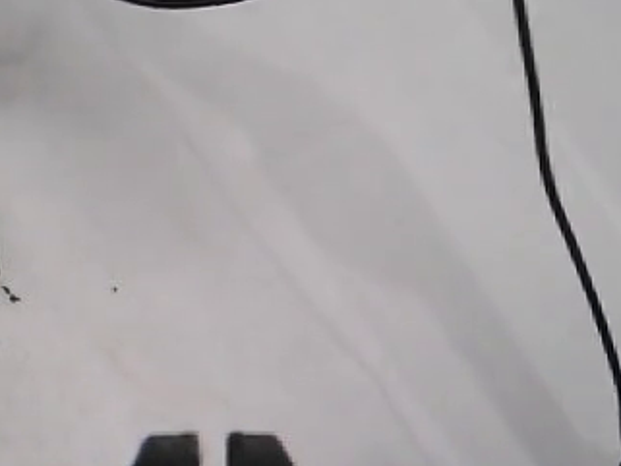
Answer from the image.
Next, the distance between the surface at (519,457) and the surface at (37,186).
Approximately 33cm
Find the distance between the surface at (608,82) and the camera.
Approximately 81cm
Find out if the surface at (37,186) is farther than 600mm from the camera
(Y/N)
N
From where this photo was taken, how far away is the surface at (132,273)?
Approximately 47cm
